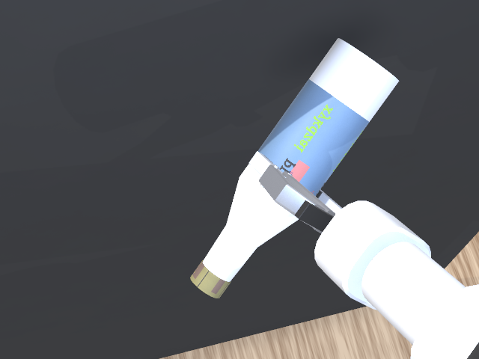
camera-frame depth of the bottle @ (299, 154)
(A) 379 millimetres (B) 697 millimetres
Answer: B
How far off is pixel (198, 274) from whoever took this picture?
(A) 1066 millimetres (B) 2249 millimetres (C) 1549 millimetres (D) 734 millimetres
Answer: D
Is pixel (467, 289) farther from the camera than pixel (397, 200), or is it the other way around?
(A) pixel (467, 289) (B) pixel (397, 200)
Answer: B
